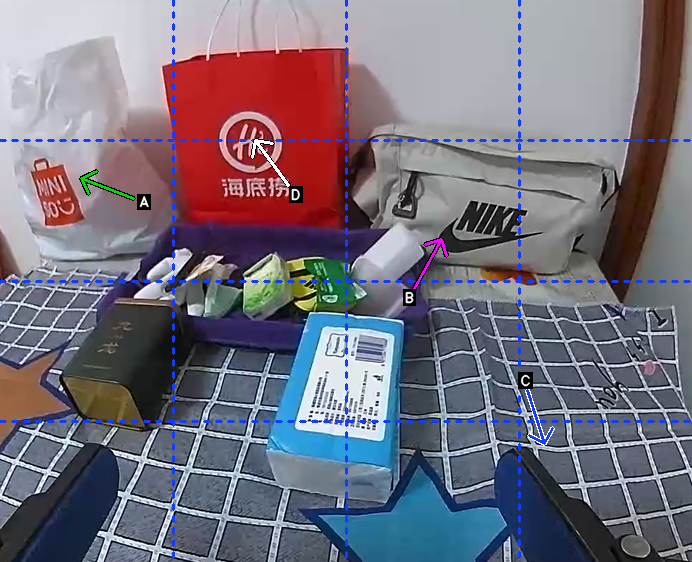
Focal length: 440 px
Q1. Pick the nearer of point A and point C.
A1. Point C.

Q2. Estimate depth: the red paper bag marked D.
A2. 0.553 m.

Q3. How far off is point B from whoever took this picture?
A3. 0.581 m.

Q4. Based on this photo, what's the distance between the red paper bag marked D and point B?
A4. 0.276 m.

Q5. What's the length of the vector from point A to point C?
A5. 0.613 m.

